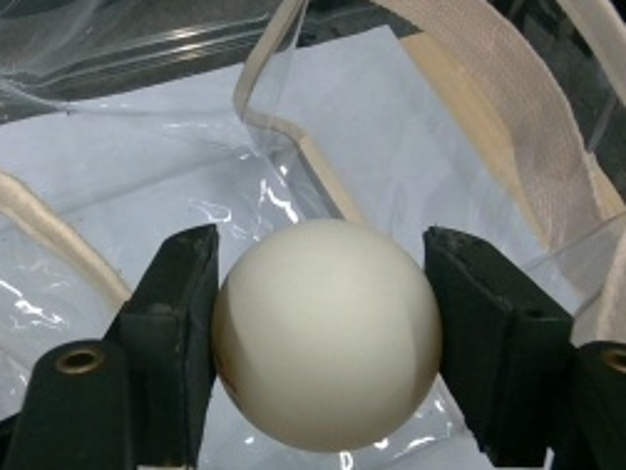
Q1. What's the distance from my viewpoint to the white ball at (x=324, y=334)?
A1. ~8.3 centimetres

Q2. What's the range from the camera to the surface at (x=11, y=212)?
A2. ~11.8 centimetres

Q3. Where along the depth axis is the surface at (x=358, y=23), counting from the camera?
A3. ~41.3 centimetres

